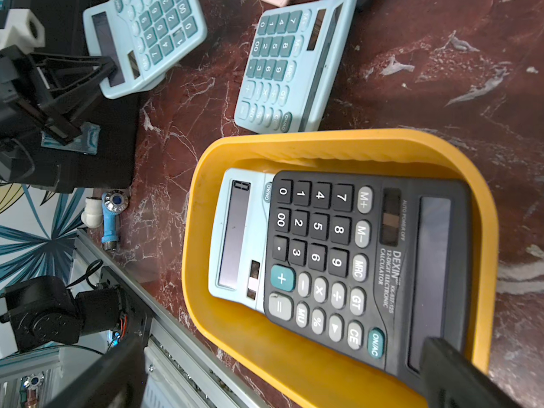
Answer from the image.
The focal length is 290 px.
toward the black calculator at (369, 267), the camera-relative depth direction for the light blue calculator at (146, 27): closer
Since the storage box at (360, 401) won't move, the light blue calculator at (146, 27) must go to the right in the image to meet it.
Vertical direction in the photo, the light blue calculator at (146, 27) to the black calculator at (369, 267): down.
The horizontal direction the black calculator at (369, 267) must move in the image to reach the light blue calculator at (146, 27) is left.
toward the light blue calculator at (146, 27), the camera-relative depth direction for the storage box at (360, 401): farther
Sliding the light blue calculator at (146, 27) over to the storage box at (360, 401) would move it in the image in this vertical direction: down.
